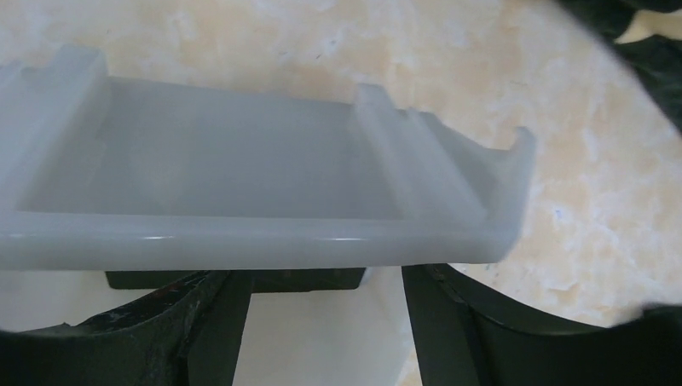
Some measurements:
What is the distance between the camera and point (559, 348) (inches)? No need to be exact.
It's about 2 inches away.
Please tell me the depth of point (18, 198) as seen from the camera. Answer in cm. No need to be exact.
It's roughly 7 centimeters from the lens.
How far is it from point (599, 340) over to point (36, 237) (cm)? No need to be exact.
It's about 9 centimeters.
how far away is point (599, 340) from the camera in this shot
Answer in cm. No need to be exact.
Around 4 centimeters.
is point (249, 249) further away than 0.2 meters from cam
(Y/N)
N
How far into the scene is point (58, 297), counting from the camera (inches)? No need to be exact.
Looks like 7 inches.
